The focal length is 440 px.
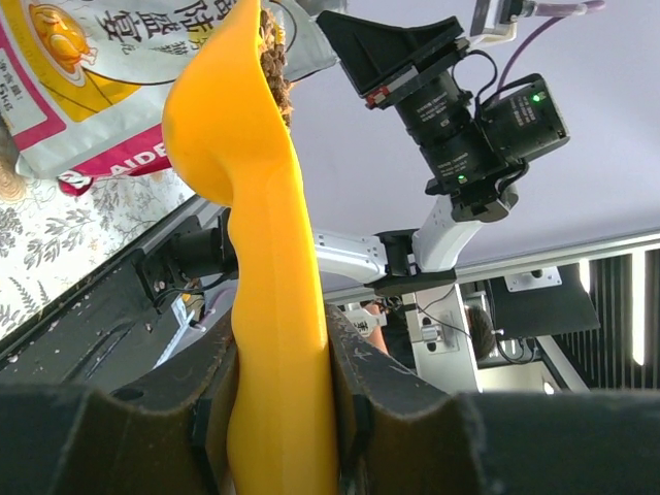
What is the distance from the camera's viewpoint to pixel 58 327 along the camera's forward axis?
361mm

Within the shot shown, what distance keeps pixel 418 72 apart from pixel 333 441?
1.219 feet

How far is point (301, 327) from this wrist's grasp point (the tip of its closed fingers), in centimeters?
4.2

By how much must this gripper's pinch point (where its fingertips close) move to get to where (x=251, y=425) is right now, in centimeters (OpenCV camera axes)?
(-0.3, 2.0, -5.0)

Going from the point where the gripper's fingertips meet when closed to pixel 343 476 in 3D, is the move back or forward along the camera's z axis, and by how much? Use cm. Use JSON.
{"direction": "back", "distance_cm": 6.8}

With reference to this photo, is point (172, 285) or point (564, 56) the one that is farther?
point (564, 56)

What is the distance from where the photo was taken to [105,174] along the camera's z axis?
1.254 ft

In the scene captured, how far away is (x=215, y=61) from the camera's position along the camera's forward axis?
136 millimetres

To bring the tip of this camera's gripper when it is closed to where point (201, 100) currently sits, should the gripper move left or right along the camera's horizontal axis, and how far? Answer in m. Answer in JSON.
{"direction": "left", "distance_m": 0.025}

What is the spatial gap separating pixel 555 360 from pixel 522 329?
391.0 centimetres

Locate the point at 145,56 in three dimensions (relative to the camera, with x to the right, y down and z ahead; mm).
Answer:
(-128, -133, 297)

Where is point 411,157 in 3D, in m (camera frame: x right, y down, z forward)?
(0.151, -0.169, 0.847)

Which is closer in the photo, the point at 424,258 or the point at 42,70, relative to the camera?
the point at 42,70

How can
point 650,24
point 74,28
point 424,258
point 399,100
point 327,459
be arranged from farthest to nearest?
point 650,24 > point 424,258 > point 399,100 > point 74,28 > point 327,459

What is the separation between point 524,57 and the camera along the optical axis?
74.7 cm

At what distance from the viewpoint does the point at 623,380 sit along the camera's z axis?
154.72 inches

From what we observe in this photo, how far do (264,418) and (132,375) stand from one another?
40.7cm

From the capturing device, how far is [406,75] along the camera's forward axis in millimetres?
396

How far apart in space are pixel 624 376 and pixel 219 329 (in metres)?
4.651

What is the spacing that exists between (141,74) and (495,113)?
0.301 m

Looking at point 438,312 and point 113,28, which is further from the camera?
point 438,312

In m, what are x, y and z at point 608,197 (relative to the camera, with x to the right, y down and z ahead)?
(0.495, -0.089, 0.830)

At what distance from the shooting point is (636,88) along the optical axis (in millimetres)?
758

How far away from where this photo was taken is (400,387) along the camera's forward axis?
0.077 m

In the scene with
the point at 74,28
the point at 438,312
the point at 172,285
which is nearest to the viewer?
the point at 74,28

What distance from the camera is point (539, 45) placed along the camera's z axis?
743 mm

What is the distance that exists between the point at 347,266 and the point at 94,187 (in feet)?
1.123
